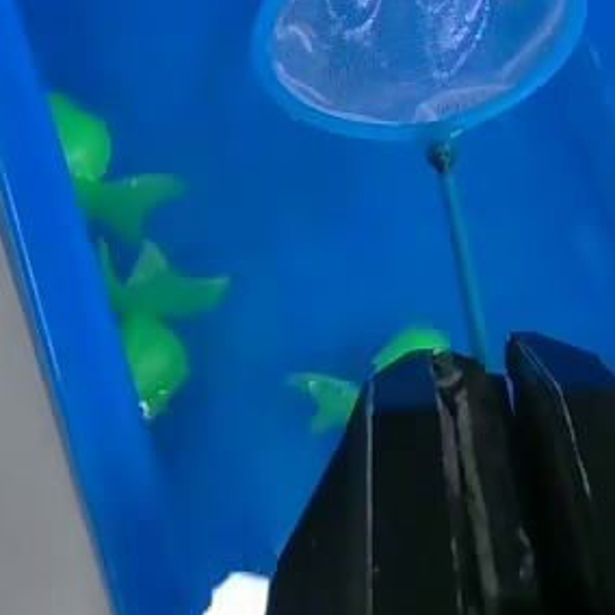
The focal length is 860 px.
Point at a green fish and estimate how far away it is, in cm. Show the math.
Position in the image: (152, 291)
Endpoints: (163, 254), (163, 317)
Size in the image = 317 - 254 = 63 px
True size ≈ 1.4 cm
Depth = focal length * true size / size in the image = 860 * 1.4 / 63 = 19.1 cm
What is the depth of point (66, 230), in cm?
12.2
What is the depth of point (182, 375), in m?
0.182
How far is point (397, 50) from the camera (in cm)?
19.0
